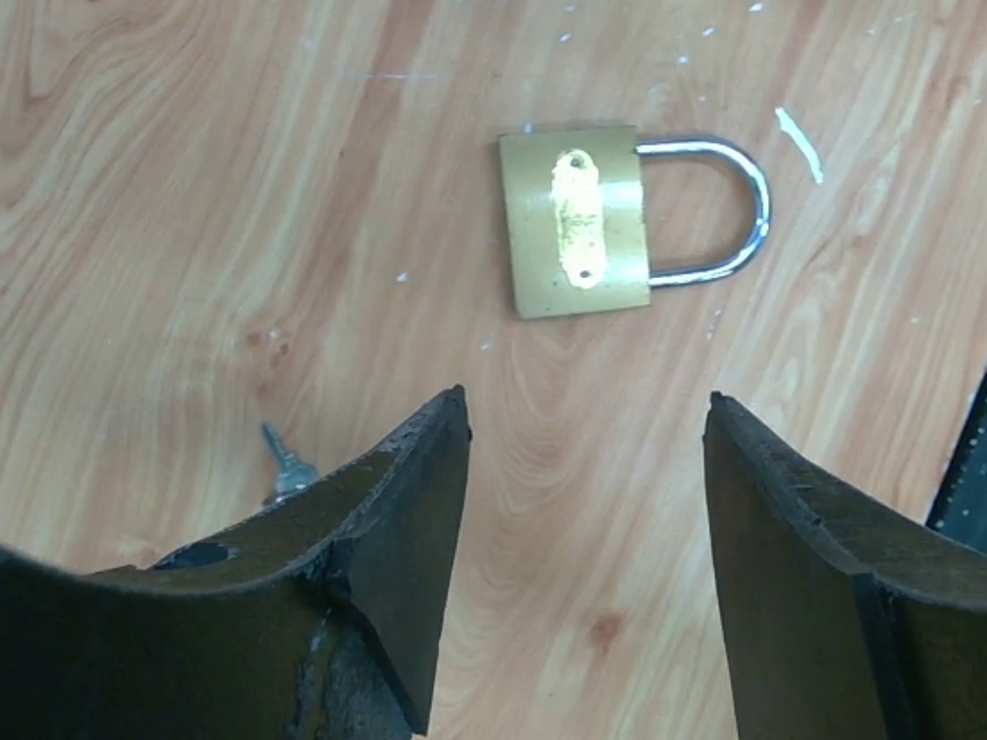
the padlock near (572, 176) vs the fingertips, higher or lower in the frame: higher
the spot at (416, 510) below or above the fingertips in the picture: below
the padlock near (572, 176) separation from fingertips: 0.145 meters
